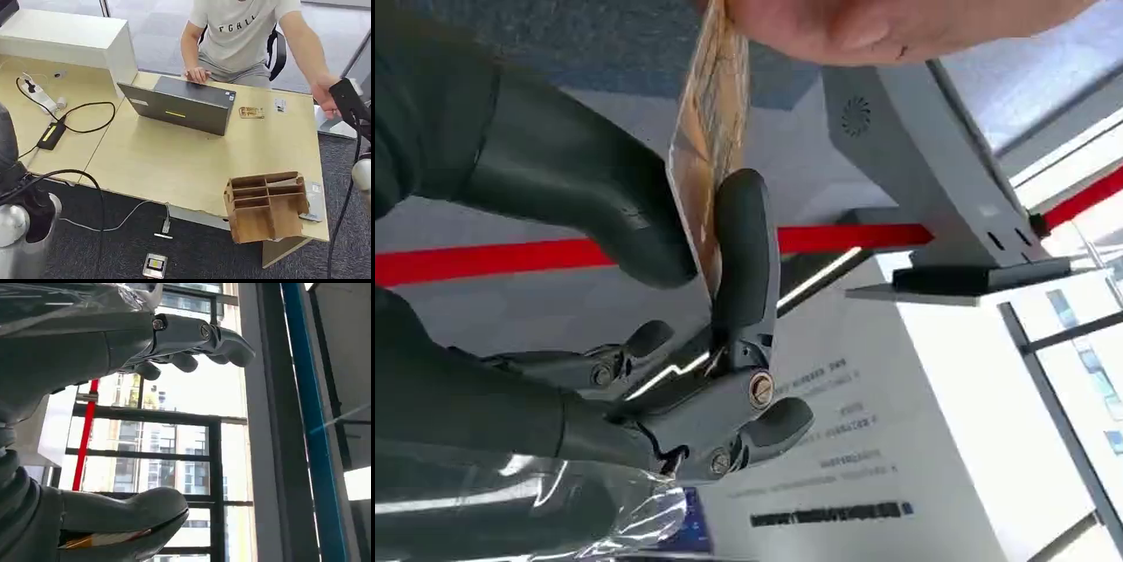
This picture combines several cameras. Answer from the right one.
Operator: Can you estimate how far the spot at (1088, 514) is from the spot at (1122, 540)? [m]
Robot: 0.28
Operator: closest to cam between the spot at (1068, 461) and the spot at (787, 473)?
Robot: spot at (1068, 461)
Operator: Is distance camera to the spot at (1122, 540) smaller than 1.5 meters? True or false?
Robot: False.
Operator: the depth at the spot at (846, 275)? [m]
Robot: 3.25
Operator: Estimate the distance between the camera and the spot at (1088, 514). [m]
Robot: 3.08
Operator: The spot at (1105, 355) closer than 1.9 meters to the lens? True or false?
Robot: False.
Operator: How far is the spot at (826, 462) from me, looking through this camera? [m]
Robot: 3.51
